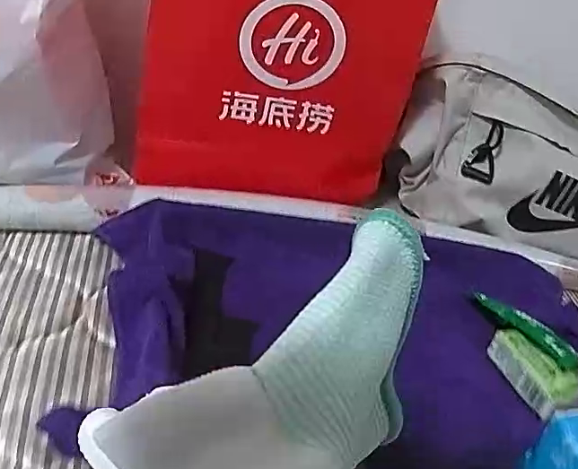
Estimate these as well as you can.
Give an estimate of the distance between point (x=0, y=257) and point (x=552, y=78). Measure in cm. My estimate is 61.9 cm.
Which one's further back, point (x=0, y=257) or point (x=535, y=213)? Point (x=535, y=213) is more distant.
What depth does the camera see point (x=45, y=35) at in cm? 34.1 cm, roughly.
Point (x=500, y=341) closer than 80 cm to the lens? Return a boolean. true
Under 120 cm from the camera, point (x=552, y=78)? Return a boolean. true
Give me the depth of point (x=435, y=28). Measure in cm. I'd estimate 55.8 cm.
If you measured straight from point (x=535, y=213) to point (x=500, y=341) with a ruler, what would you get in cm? Close to 19.3 cm.
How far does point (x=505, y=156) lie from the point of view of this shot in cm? About 50.8 cm from the camera.
